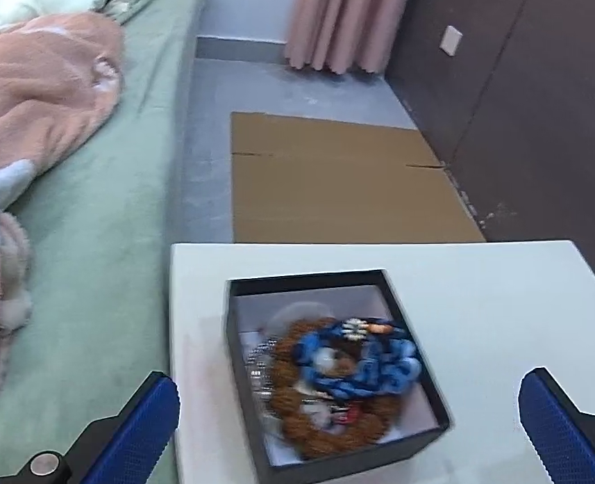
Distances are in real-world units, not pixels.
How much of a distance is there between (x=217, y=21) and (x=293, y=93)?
0.457m

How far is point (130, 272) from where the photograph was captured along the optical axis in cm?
31.8

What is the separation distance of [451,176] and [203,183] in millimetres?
770

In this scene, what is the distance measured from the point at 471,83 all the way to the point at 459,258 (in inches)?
39.73

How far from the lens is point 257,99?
1458mm

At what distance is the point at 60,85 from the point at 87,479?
0.479 meters

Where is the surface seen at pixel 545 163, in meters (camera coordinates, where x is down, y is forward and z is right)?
(-0.197, 0.895, 0.592)

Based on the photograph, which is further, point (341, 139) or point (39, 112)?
point (341, 139)

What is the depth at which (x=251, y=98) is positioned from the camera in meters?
1.457

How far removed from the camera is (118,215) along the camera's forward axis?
14.09 inches

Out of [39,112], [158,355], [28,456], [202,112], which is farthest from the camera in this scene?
[202,112]

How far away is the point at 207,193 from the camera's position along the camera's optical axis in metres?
1.070

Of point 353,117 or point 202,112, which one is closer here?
point 202,112

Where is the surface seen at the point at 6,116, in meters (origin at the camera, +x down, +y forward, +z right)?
(-0.122, 0.334, -0.288)

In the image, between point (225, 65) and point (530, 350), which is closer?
point (530, 350)

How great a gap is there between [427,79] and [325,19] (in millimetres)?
443

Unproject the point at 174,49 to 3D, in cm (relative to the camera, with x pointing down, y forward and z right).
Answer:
(-31.9, 64.5, -21.2)

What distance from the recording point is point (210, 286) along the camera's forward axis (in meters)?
0.318

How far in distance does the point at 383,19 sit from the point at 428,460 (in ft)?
5.386

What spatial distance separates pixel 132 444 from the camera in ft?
0.270

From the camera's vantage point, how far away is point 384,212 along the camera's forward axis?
1.133 m

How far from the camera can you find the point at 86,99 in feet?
1.465

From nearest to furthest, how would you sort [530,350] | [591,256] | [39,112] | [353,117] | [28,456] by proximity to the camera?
1. [28,456]
2. [530,350]
3. [39,112]
4. [591,256]
5. [353,117]
